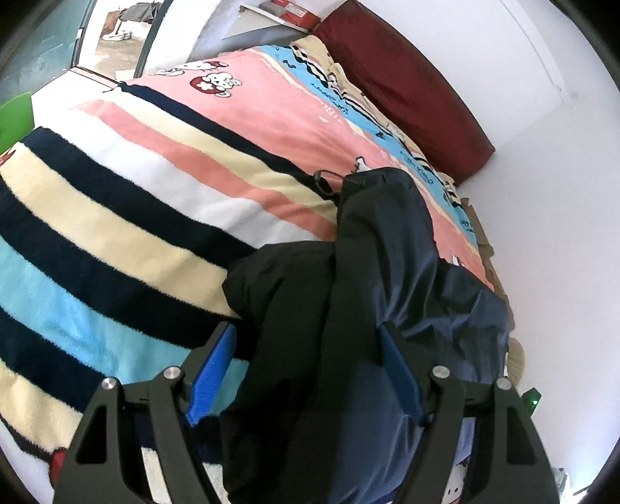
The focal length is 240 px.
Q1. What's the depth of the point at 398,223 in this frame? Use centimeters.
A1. 17.0 cm

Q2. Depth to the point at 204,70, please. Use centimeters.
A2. 35.1 cm

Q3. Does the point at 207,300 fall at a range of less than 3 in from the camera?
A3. no

